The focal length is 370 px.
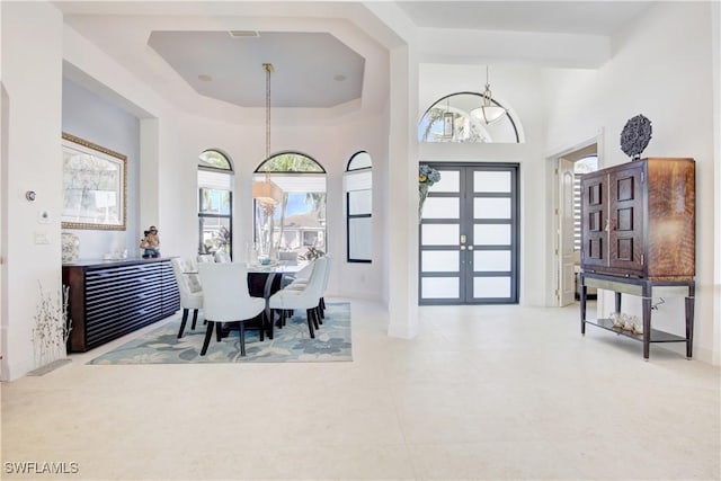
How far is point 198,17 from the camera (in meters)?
3.65

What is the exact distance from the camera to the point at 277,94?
623 centimetres

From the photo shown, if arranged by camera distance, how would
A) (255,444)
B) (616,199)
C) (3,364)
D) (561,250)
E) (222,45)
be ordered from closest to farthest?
(255,444) → (3,364) → (616,199) → (222,45) → (561,250)

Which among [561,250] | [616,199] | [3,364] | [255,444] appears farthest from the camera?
[561,250]

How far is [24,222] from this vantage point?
10.0ft

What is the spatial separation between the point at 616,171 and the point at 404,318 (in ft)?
8.44

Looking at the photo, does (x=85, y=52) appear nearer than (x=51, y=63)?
No

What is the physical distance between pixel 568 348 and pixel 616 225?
1.29 metres

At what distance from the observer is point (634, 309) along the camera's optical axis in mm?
4125

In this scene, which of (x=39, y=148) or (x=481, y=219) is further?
(x=481, y=219)

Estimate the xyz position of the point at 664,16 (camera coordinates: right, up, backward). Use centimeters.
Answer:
(299, 221, -368)

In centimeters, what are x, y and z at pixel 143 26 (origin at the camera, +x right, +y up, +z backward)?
(-226, 223, -389)

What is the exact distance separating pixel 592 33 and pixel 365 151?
145 inches

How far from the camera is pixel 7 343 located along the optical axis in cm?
293

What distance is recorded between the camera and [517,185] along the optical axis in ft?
20.1

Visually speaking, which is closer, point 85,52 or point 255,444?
point 255,444

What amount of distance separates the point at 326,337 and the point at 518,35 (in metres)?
4.10

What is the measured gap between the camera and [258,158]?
7.12 m

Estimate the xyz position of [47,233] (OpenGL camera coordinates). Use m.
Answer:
(-2.75, 0.06, -3.28)

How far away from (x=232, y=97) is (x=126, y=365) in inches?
186

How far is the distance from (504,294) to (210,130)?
588 cm

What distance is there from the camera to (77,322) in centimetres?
358

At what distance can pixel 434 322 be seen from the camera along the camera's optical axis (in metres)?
4.84
